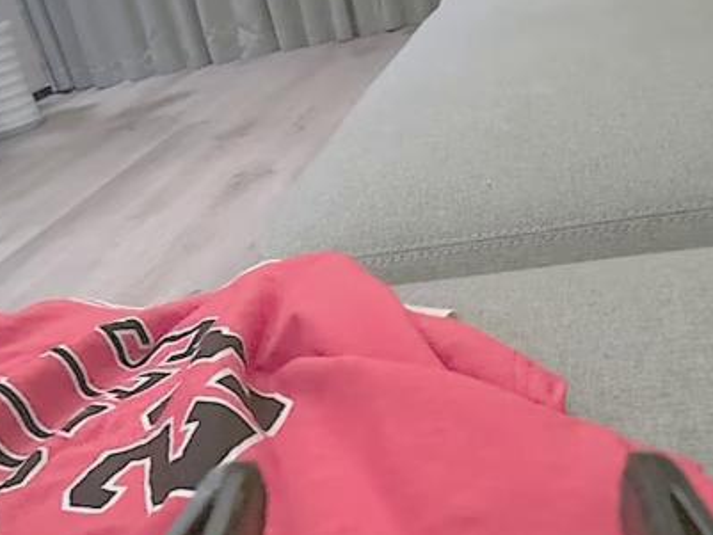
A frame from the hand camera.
1. Is the surface at (480, 29) more in the foreground than the surface at (168, 103)? Return a boolean.
true
2. What's the difference between how far the surface at (118, 63) is and how far the surface at (393, 436) is from the camera?
about 376.5 cm
3. For the surface at (18, 431) and the surface at (500, 260), whose distance to the camera is larger?
the surface at (500, 260)
4. Between the surface at (393, 436) and the surface at (118, 63), how far is it?
about 400.0 cm
